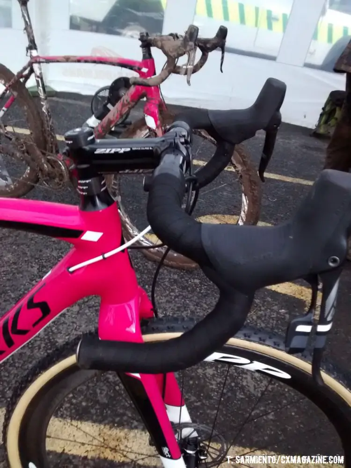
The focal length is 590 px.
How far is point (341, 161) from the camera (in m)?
2.806
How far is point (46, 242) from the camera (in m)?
2.601
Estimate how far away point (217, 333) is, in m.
1.089
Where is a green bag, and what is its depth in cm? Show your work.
Position in the image: (329, 114)
Edges: (319, 137), (340, 91)
Size in the image = √((340 − 319)² + (137 − 91)²) = 51 px
True size ≈ 37.8 cm
Depth = focal length × true size / size in the image = 590 × 37.8 / 51 = 437.3 cm
